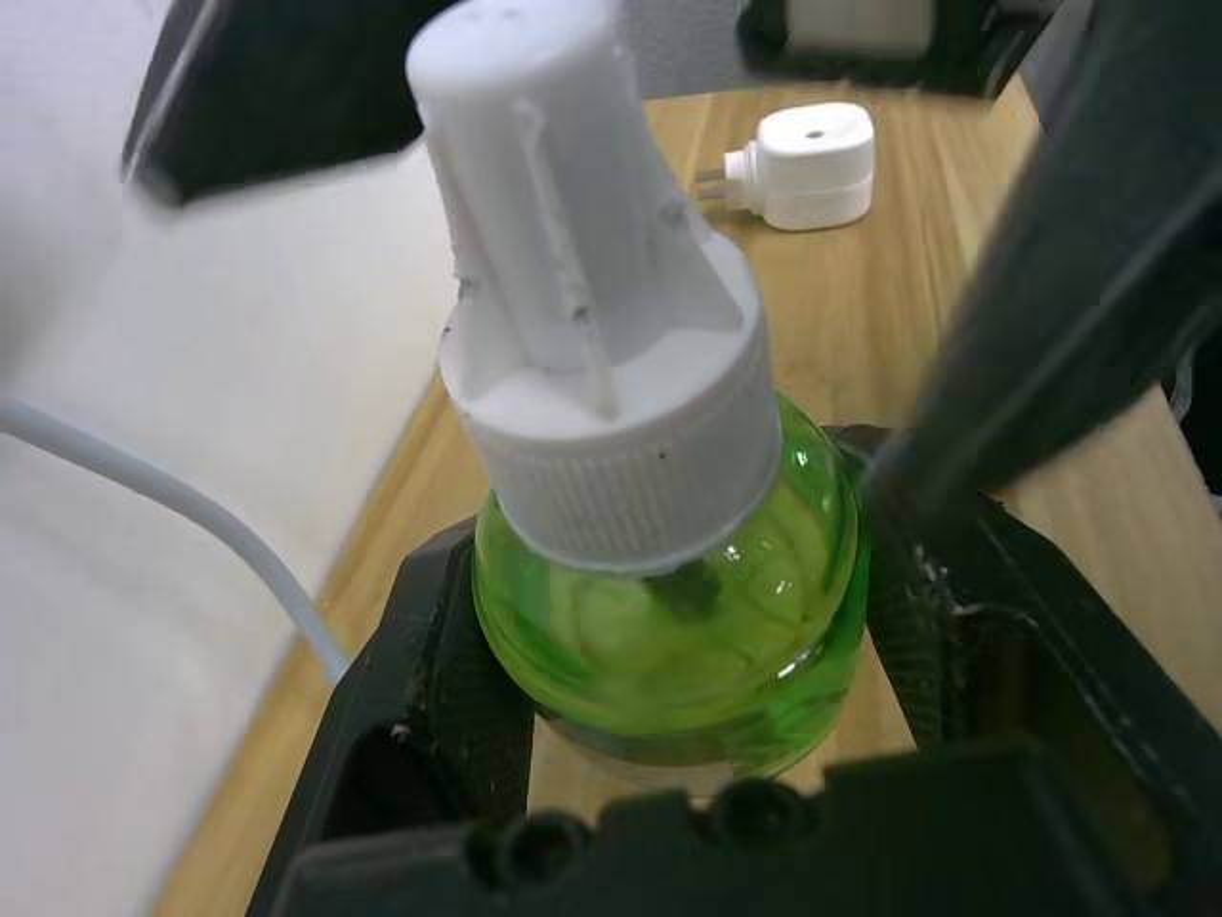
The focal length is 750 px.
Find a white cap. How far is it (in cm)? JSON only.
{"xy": [608, 371], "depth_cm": 5.9}
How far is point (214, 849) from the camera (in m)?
0.21
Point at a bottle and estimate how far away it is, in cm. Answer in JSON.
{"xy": [673, 554], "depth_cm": 6.5}
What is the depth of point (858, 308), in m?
0.33
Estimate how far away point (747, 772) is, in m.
0.08
